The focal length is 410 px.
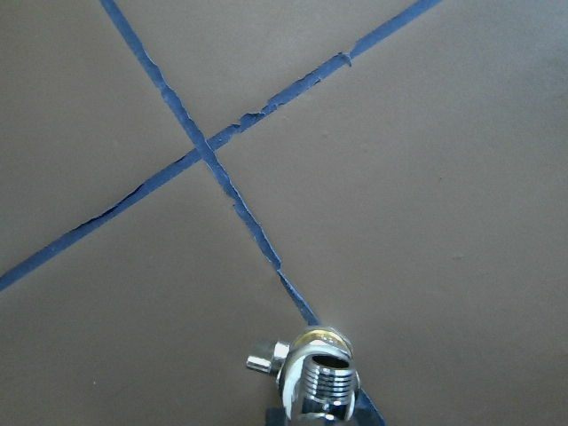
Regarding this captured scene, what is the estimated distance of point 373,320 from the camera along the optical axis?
0.28 meters

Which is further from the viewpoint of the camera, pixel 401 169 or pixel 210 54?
pixel 210 54

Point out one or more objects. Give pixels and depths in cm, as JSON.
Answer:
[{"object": "threaded pipe", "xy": [323, 382], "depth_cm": 19.6}]

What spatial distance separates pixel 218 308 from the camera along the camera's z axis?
0.969ft

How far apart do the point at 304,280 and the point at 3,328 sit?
0.752 ft

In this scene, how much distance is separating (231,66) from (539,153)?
23.3 cm

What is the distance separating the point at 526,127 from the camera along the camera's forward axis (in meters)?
0.29

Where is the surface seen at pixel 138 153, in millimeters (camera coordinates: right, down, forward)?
(-112, -45, 314)

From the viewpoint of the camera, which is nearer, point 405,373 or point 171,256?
point 405,373

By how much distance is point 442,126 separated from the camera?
29.6 centimetres

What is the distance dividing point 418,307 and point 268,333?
10.6 cm

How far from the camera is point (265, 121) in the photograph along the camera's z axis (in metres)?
0.31

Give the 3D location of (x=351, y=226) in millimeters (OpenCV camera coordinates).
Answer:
(48, 11, 294)

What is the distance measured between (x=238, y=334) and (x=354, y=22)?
0.25 metres

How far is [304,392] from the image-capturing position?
0.19 meters

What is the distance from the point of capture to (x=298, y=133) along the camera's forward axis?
30.5 centimetres

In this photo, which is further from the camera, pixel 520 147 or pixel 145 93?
pixel 145 93

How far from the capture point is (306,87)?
0.31 metres
